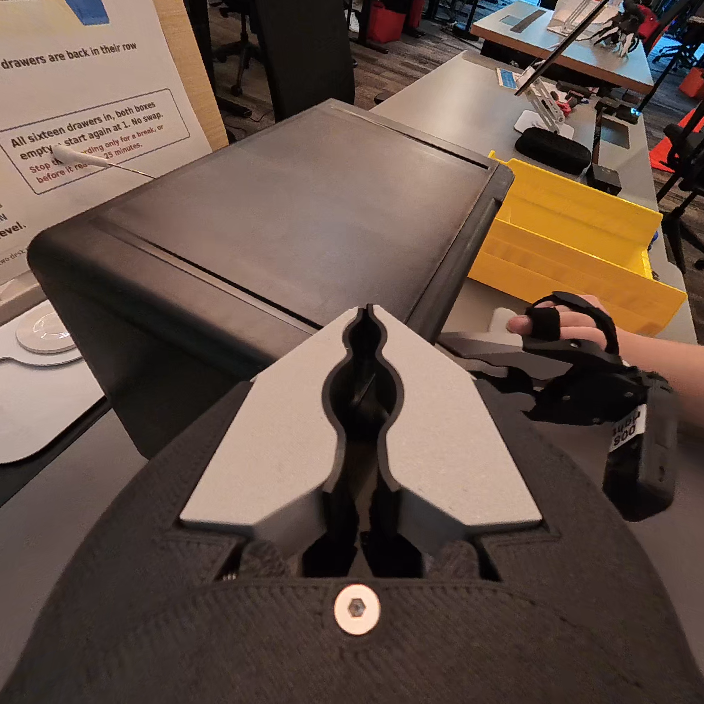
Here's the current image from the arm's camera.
(1) Distance of the surface at [592, 302] from the lens, in centimetres?
Solution: The estimated depth of the surface at [592, 302] from the camera is 32.7 cm.
(2) Which of the surface at [657, 345] and the surface at [207, 146] is at the front, depth-wise?
Solution: Depth-wise, of the surface at [657, 345] and the surface at [207, 146], the nearer is the surface at [207, 146].
(3) what is distance between the surface at [592, 302] and the surface at [663, 387]
[centimetres]
Solution: The surface at [663, 387] lies at a distance from the surface at [592, 302] of about 8.7 cm.
(4) How much distance separates the camera from the surface at [302, 673], in centimetres?
Solution: The z-distance from the camera to the surface at [302, 673] is 4.6 cm.
(5) Is the gap between the camera and the surface at [459, 39] smaller than 200 cm?
Solution: Nope.
(6) Give the 3D distance separating the surface at [302, 673] and the surface at [459, 39]. [centimetres]
Solution: The segment joining the surface at [302, 673] and the surface at [459, 39] has a length of 613.8 cm.
(7) How far from the surface at [657, 345] is the surface at [55, 534], in centimetres?
Solution: A straight line from the surface at [55, 534] to the surface at [657, 345] would be 56.0 cm long.
(8) Distance of the surface at [55, 534] from the lens, in centimetres?
Solution: The camera sees the surface at [55, 534] at a depth of 27.8 cm.
